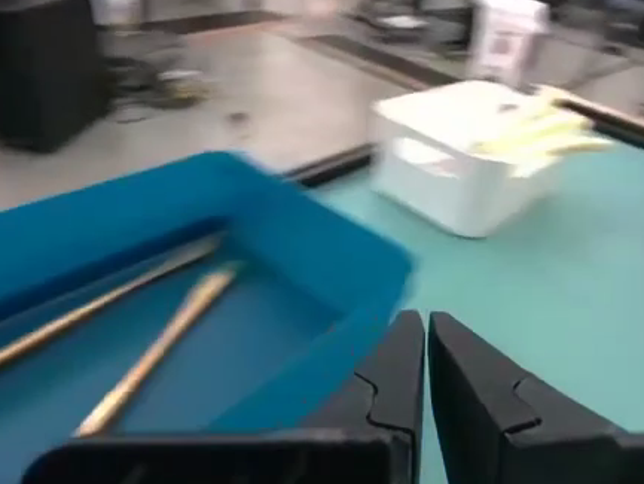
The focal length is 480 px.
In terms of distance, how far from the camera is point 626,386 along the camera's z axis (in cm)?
29.5

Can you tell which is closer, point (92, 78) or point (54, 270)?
point (54, 270)

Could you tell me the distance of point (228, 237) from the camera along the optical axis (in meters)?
0.389

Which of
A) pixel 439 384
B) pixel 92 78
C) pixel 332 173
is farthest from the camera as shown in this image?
pixel 92 78

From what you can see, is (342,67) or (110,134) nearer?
(110,134)

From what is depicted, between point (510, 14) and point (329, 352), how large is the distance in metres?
3.944

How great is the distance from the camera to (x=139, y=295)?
1.127 ft

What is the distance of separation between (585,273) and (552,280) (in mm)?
37

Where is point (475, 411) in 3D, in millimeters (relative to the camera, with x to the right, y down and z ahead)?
(22, 24, 67)

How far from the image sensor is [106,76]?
2.559m

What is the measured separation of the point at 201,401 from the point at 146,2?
3.696m

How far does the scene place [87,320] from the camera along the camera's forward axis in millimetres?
325

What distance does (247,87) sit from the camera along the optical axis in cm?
315.4

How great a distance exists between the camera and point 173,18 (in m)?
3.718

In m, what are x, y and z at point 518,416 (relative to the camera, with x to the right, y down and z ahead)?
(0.025, 0.022, 0.059)

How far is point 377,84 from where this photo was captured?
345.7 cm

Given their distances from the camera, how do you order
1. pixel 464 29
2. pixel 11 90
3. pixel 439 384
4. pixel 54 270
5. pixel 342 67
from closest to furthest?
pixel 439 384 < pixel 54 270 < pixel 11 90 < pixel 342 67 < pixel 464 29

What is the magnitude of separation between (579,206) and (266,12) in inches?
188.36

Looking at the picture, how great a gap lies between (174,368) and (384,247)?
145 mm

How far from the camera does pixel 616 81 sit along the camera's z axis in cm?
386.1

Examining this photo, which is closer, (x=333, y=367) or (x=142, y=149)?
(x=333, y=367)

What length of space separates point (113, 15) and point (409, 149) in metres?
3.580

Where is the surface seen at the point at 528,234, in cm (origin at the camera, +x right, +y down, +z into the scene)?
(19.5, -0.7, 43.5)
